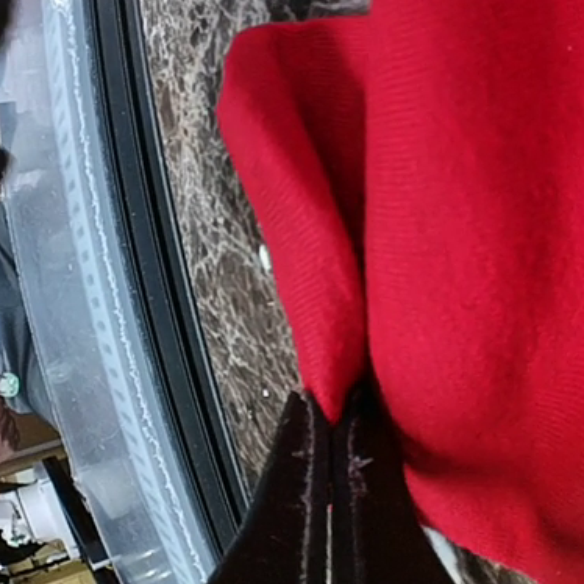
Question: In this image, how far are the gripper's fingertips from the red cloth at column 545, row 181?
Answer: 5.0 centimeters

